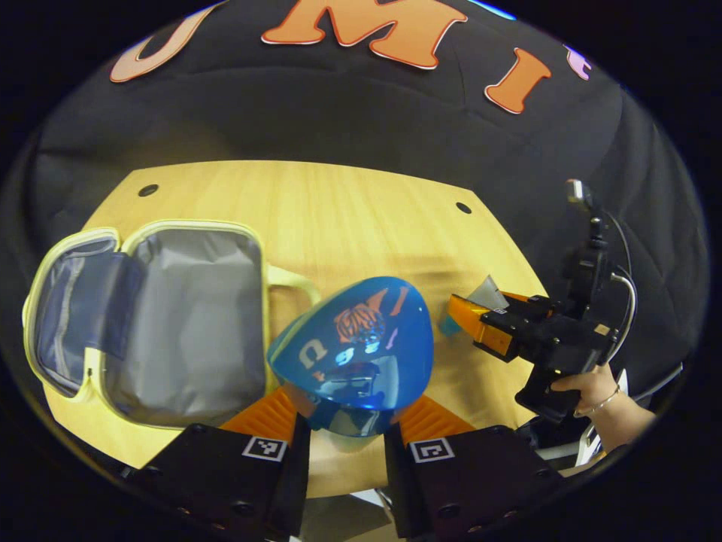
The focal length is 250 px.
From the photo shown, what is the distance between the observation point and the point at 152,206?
0.351 metres

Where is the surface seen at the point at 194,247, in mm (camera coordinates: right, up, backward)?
(-248, 42, -296)

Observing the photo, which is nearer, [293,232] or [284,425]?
[284,425]

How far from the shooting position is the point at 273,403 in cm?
9.6

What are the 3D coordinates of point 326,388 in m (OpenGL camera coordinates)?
(-0.011, -0.044, -0.071)

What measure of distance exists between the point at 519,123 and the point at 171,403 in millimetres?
1005

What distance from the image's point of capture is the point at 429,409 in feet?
0.321

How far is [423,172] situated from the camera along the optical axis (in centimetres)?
64.9

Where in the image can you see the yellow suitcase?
(170,315)

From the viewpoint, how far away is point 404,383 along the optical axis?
74 millimetres

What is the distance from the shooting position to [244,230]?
30.6 centimetres

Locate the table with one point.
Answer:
(350, 203)

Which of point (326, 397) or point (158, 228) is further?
point (158, 228)

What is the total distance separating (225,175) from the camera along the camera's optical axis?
46.5 cm

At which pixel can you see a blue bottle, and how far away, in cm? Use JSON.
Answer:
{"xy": [354, 346], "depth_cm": 7.9}

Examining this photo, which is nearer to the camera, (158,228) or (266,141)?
(158,228)

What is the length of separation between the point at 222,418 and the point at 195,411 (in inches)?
1.49

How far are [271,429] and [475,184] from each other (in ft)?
2.858

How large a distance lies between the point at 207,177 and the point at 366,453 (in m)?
0.670

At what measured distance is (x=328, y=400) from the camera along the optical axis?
6.9 cm
